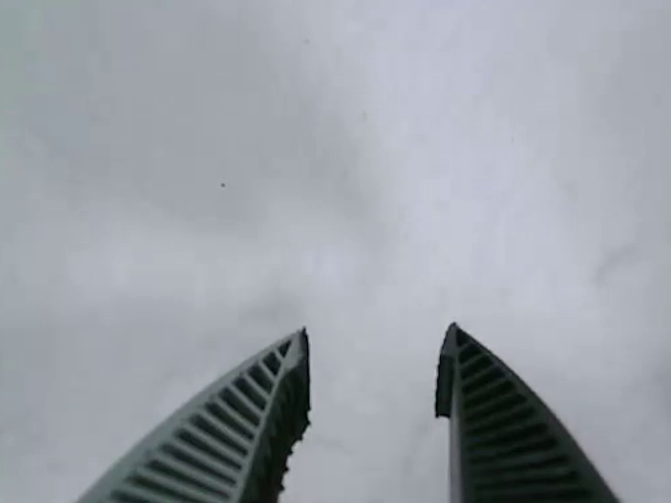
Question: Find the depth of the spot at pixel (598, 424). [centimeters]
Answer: 17.0 cm

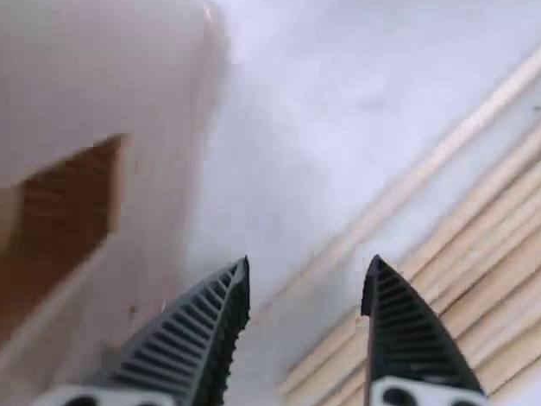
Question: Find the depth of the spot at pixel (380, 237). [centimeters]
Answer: 14.6 cm

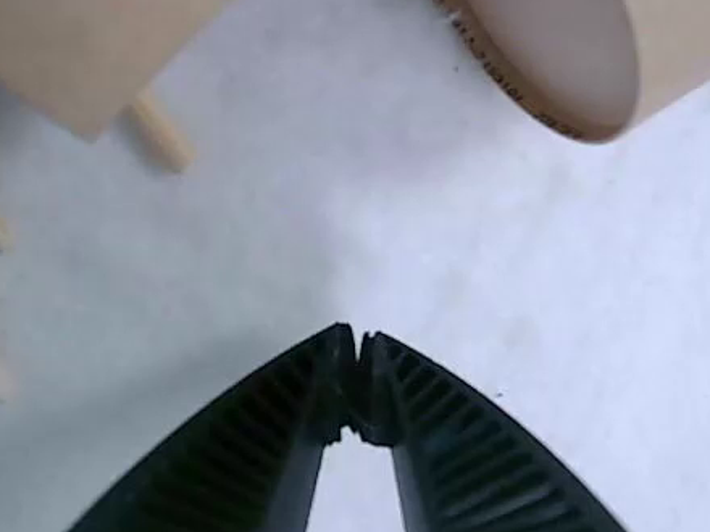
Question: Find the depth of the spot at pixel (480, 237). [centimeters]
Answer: 15.4 cm

